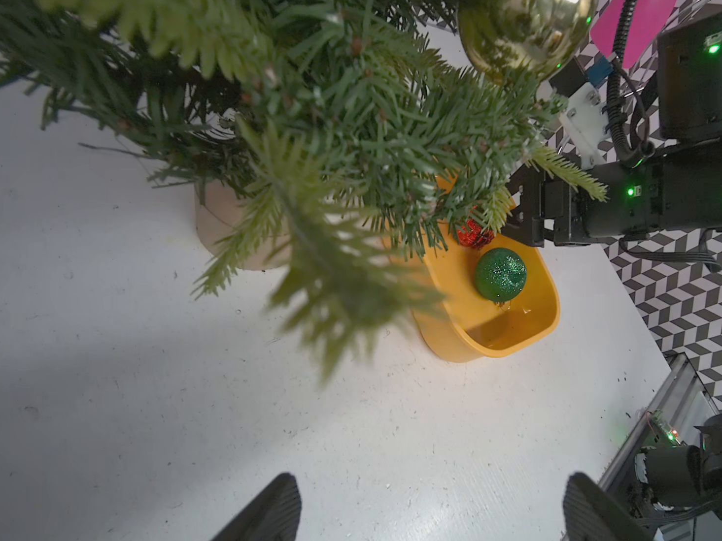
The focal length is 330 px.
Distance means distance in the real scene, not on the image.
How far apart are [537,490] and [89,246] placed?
1.396 feet

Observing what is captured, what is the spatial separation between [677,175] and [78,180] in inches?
16.62

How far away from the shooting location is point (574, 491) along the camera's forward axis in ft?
0.232

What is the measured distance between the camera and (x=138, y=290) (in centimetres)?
25.4

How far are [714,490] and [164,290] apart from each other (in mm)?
515

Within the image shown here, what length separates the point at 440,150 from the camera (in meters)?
0.109

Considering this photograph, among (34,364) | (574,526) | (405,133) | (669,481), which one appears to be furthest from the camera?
(669,481)

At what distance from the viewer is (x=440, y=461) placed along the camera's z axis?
279 mm

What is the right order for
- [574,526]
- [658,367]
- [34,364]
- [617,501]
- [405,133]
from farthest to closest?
[658,367], [617,501], [34,364], [405,133], [574,526]

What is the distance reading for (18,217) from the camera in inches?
9.81

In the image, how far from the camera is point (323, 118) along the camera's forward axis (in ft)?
0.302

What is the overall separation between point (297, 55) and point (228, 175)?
2.01 inches

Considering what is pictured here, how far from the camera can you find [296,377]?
0.266 metres

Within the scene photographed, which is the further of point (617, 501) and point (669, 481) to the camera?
point (617, 501)

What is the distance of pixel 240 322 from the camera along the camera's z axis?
0.269 metres

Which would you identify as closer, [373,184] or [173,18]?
[173,18]

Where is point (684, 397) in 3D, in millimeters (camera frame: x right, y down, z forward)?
(542, 198, 469)

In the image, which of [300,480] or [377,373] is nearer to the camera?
[300,480]

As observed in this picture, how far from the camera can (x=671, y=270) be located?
0.518 m

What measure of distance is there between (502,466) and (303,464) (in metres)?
0.195

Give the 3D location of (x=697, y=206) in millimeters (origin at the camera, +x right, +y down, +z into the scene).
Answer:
(231, -42, 198)

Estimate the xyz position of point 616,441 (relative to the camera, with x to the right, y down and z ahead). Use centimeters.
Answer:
(33.2, 20.8, 37.4)

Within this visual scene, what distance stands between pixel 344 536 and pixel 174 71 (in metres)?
0.263
